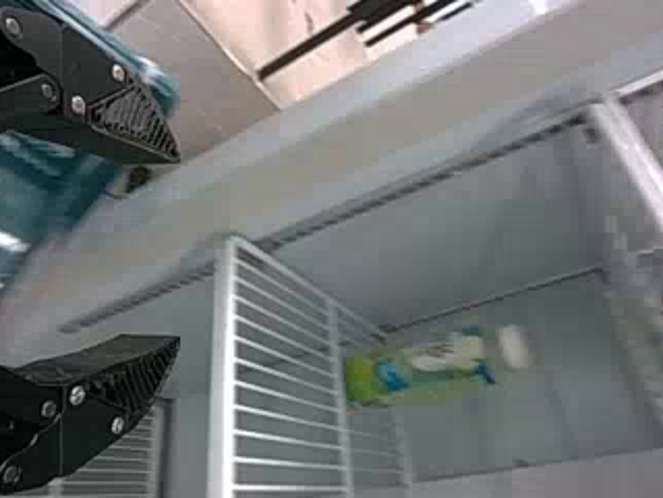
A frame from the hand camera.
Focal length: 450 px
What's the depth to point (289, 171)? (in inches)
13.0 inches.
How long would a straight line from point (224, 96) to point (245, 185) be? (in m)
0.916 metres.
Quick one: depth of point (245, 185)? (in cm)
33.9 centimetres.
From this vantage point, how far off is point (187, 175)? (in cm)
35.3 centimetres.
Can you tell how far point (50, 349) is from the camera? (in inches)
22.6 inches.
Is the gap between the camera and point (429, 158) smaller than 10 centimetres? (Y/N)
N.
